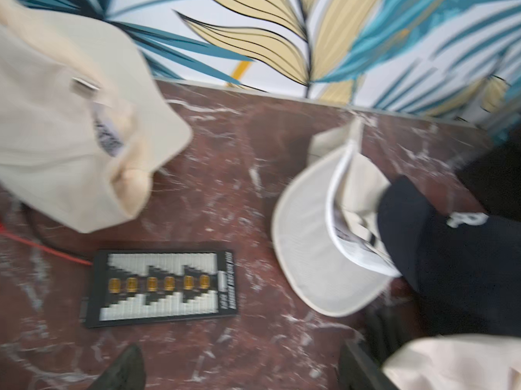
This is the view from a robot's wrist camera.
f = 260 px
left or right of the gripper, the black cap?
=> right
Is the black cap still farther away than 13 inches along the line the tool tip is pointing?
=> no
